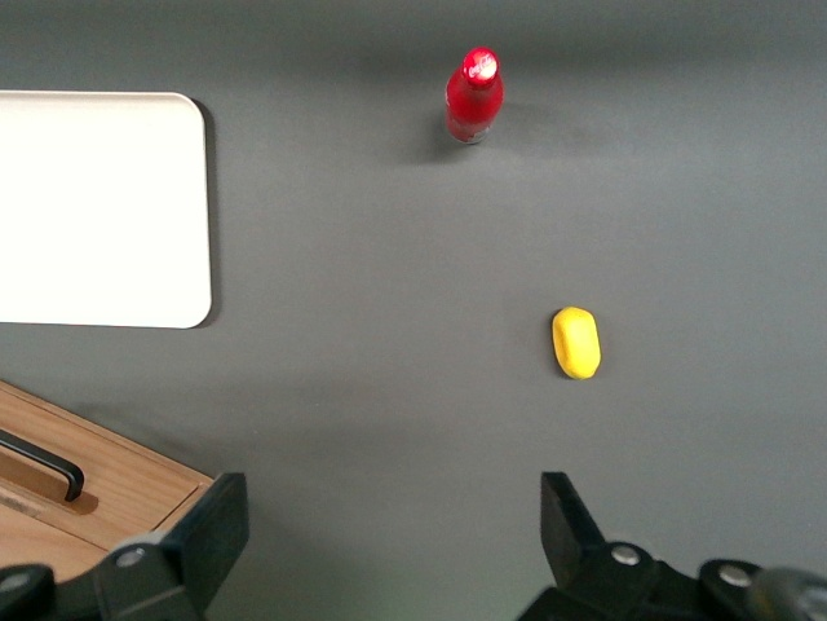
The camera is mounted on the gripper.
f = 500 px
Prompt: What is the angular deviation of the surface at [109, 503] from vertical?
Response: 8 degrees

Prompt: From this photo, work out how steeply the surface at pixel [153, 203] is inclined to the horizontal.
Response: 1 degree

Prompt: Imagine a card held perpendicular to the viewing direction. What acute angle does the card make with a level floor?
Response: 8 degrees

